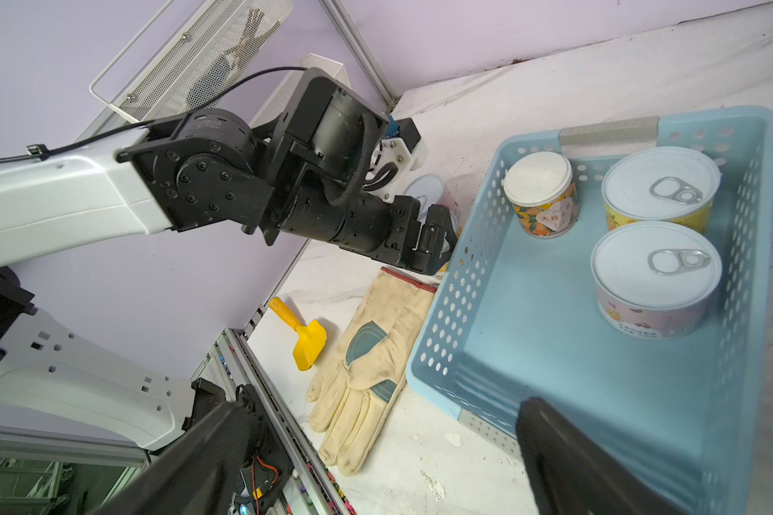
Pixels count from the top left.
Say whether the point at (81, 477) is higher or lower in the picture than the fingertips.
lower
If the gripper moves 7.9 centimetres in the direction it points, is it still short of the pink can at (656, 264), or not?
yep
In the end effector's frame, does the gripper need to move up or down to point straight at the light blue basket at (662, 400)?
down
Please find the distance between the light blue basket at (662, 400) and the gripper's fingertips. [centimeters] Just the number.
27.2
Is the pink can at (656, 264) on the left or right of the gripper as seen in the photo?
right
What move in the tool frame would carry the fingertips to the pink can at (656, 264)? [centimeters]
right by 21.6; down by 2.5; forward by 13.8
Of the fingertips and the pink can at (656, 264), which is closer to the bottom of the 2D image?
the fingertips
